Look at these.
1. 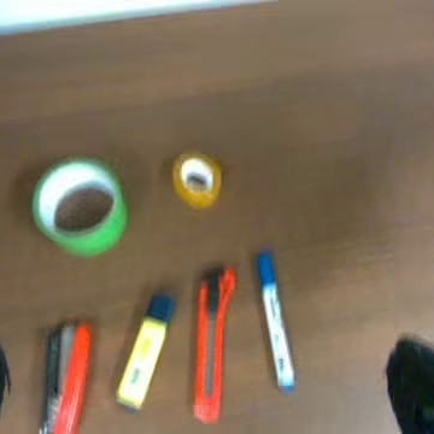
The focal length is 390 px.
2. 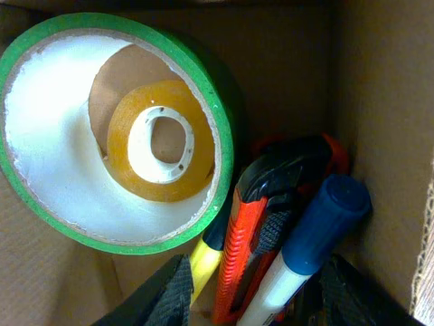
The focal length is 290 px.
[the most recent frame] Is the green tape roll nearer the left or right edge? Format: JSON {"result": "left"}
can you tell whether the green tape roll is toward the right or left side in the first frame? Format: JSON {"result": "left"}
